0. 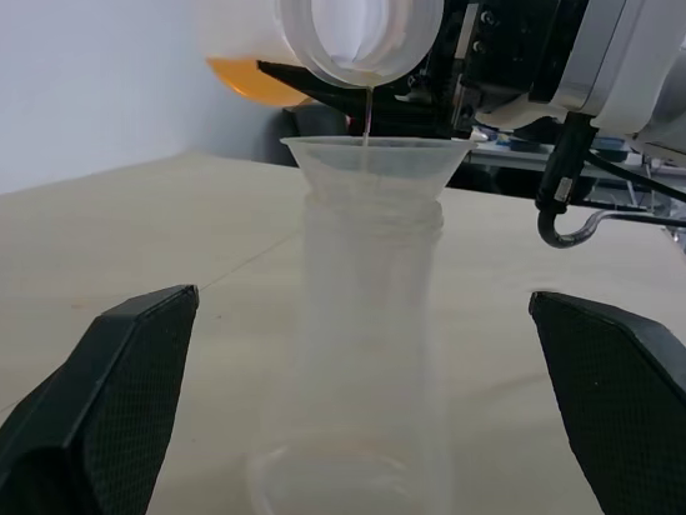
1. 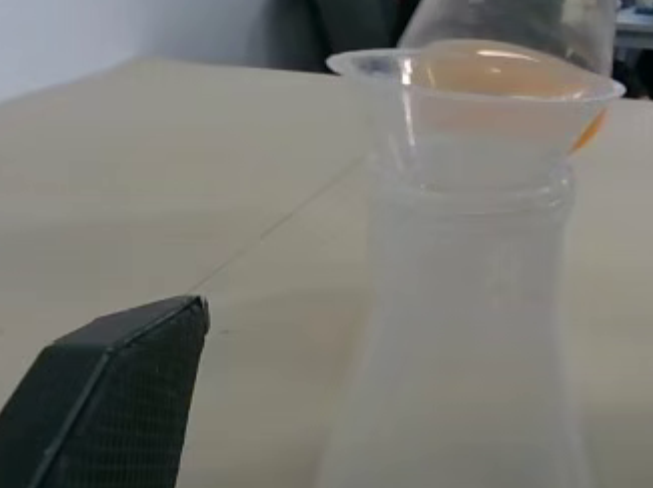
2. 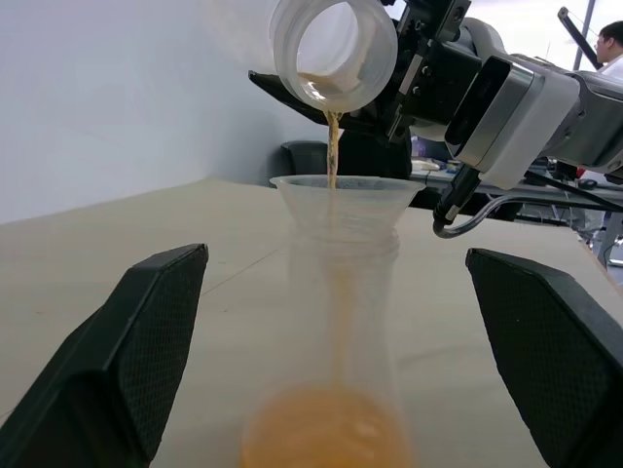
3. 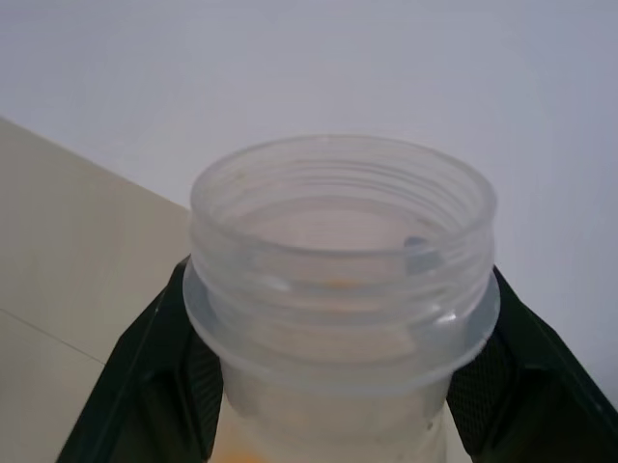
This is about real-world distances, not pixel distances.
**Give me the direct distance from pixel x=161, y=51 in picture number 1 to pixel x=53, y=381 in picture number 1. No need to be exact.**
87 cm

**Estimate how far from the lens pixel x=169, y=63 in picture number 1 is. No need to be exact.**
92 cm

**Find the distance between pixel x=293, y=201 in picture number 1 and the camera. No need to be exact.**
52 cm

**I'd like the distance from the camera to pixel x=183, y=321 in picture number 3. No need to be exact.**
6 cm

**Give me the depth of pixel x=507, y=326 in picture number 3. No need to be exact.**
7 cm

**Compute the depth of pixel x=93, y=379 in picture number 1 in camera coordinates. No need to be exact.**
7 cm

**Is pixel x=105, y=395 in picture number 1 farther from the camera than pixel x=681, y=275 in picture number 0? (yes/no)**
no

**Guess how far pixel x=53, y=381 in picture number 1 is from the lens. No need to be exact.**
7 cm

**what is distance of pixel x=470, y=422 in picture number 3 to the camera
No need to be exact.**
7 cm

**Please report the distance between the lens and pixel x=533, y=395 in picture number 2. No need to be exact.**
7 cm

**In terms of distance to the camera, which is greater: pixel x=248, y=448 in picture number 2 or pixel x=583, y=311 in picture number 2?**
pixel x=248, y=448 in picture number 2

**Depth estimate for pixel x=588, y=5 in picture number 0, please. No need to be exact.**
15 cm

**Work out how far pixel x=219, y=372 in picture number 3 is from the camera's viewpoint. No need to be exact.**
7 cm

